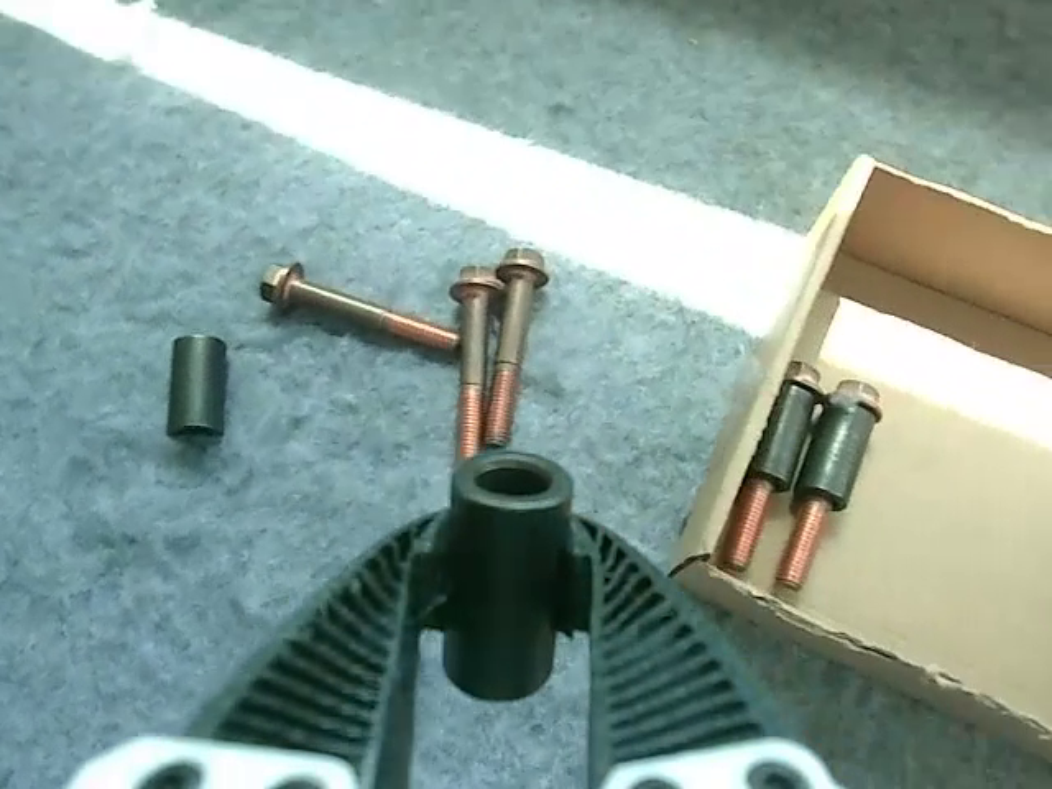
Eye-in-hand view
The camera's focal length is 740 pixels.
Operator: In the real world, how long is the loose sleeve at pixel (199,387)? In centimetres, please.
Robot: 3.5 cm
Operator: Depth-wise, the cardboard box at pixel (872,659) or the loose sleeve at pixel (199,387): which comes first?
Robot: the cardboard box
